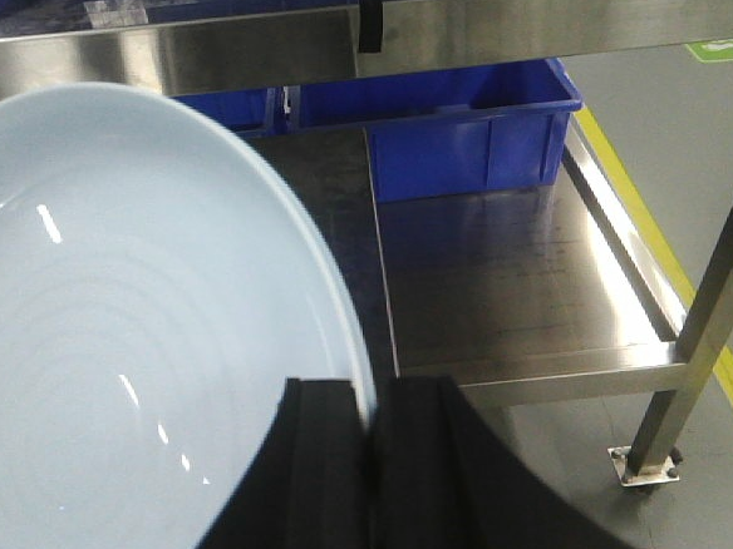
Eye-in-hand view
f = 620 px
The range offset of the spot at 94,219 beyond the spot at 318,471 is 7.9 cm.
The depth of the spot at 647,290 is 89.9 cm.
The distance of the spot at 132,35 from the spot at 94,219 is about 31.8 cm.
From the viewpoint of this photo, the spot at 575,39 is 48.4 cm away.
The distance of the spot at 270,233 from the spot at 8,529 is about 10.0 cm.
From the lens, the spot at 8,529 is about 16.1 cm away.
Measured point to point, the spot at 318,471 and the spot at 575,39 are 47.6 cm apart.
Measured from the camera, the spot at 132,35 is 43.5 cm away.
